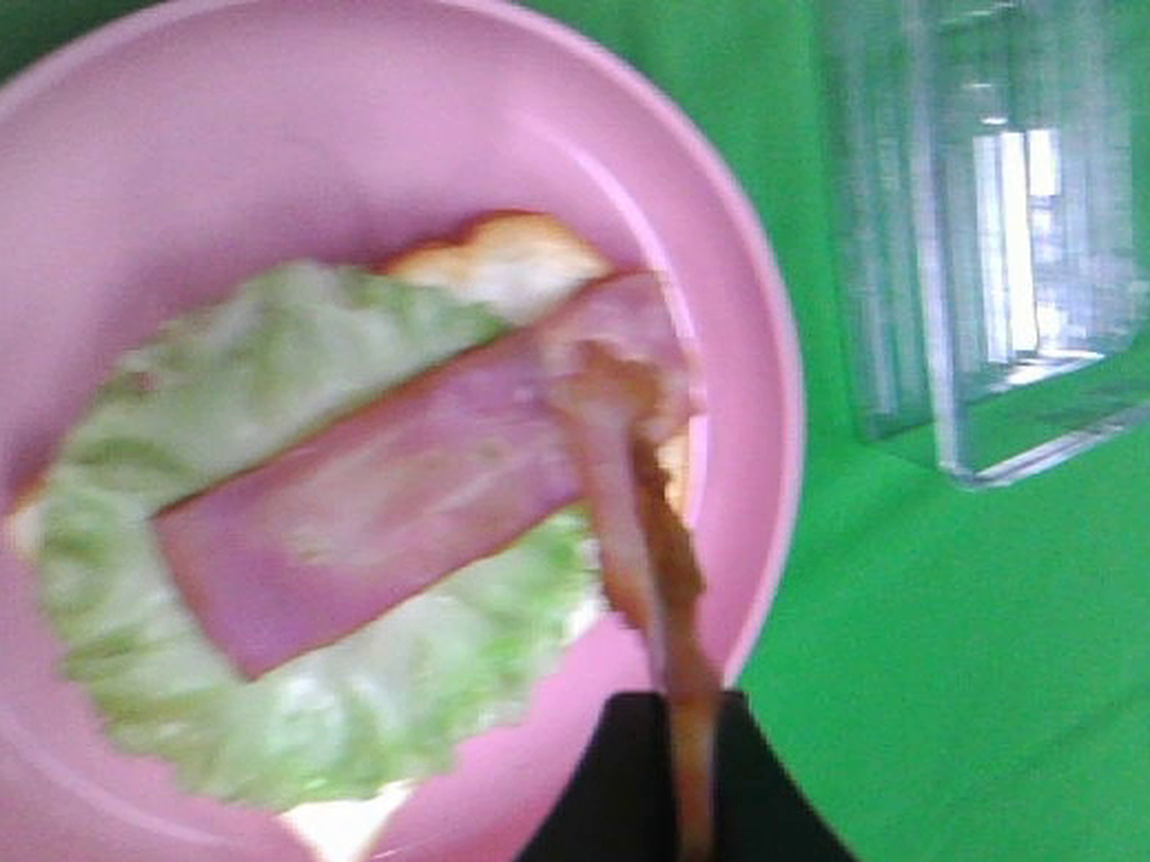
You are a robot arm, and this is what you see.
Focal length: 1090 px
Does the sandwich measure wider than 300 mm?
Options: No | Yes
No
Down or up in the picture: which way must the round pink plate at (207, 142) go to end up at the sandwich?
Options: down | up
down
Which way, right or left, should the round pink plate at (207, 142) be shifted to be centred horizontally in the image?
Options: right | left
right
